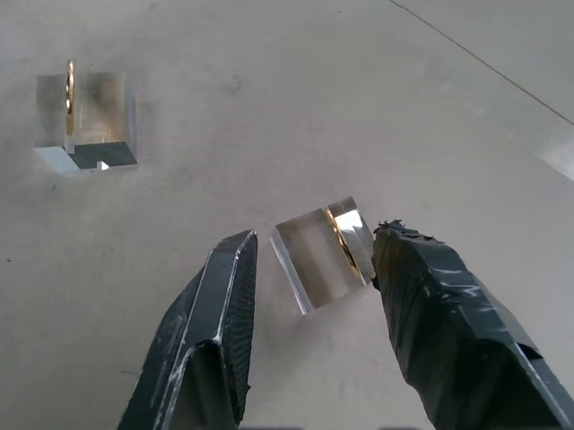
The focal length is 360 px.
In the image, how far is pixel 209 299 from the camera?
68 mm

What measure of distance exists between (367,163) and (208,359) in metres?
0.120

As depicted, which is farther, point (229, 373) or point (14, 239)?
point (14, 239)

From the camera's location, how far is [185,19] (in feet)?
0.585

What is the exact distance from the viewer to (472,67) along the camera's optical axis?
0.198m

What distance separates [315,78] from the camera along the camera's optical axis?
176 millimetres

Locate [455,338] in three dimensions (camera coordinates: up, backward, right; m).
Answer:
(-0.022, -0.061, 0.030)

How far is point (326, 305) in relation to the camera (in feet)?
0.423

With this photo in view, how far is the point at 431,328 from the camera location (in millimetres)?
66

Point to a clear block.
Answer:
[318,256]

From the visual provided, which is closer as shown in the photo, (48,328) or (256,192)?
(48,328)

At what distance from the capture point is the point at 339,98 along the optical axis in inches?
6.79

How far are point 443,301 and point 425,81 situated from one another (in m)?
0.159

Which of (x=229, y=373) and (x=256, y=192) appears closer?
(x=229, y=373)

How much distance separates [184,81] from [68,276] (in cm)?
9.7

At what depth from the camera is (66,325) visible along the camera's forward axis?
0.377 ft

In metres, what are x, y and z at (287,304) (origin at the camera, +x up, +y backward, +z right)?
(-0.033, -0.128, 0.002)
